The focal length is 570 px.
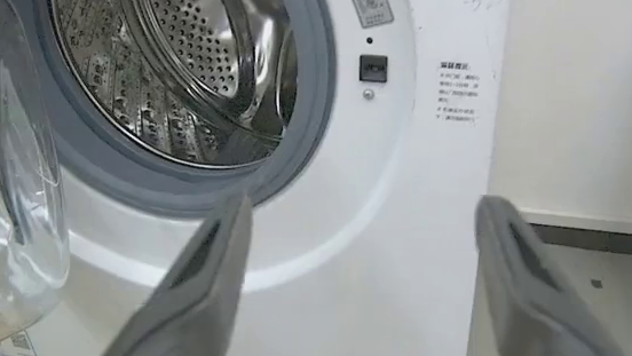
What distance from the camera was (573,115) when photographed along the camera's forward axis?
89.1 cm

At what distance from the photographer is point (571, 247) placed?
1.003 metres

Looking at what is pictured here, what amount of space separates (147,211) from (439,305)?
12.02 inches

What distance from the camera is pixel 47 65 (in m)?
0.589

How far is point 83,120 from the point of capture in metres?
0.619

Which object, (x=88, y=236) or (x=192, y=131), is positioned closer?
(x=88, y=236)

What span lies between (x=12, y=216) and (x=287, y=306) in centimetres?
29.7

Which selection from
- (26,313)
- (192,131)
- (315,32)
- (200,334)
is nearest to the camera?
(200,334)

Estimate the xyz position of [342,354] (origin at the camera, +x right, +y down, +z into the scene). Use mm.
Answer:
(27, 180, 576)

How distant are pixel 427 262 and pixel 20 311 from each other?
12.32 inches

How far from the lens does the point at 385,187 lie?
47.4cm

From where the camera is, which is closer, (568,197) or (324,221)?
(324,221)

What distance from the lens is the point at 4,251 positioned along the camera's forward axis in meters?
0.311

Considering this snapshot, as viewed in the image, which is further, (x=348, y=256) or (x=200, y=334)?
(x=348, y=256)

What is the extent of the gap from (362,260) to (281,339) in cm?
14.6

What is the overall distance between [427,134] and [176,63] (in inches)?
22.28

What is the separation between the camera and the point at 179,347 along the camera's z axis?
0.080 metres

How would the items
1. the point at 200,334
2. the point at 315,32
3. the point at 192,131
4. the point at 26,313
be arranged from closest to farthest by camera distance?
1. the point at 200,334
2. the point at 26,313
3. the point at 315,32
4. the point at 192,131

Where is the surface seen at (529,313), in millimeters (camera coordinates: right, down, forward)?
(32, 20, 83)

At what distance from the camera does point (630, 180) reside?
3.001ft

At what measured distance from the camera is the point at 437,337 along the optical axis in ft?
1.740

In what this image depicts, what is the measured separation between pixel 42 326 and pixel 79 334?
0.157 feet

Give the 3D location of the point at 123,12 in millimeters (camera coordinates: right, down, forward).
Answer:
(-280, -242, 835)
